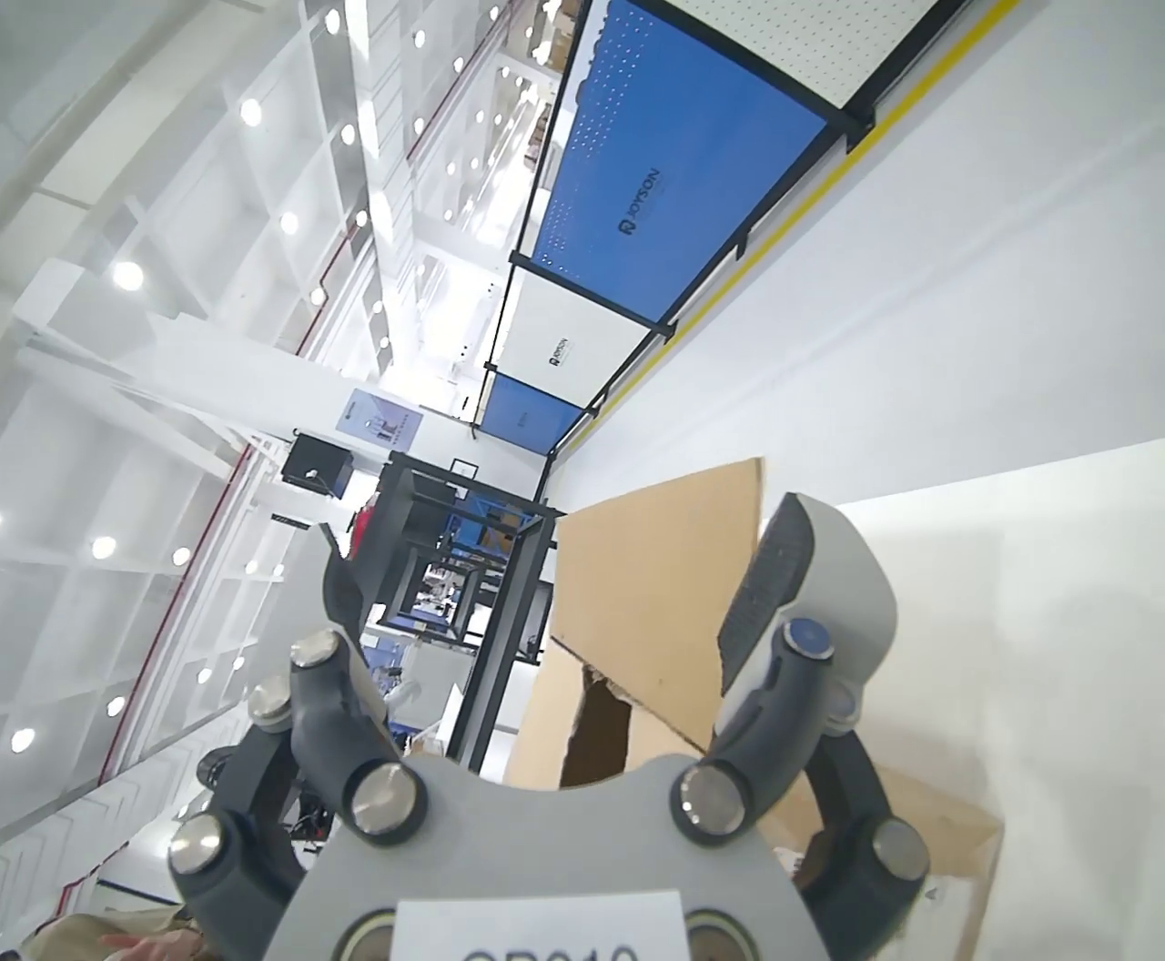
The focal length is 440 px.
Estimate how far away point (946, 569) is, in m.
0.257
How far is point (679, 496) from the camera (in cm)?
22.8
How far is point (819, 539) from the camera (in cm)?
8.1
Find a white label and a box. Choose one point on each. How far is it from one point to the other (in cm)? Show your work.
White label: at (604, 925), depth ≈ 4.7 cm
Box: at (653, 565), depth ≈ 24.7 cm
Gap in the image plane ≈ 4.3 cm
Depth gap = 24.7 - 4.7 = 20.0 cm
Total distance = √(gap in the image plane² + depth gap²) = √(4.3² + 20.0²) = 20.5 cm
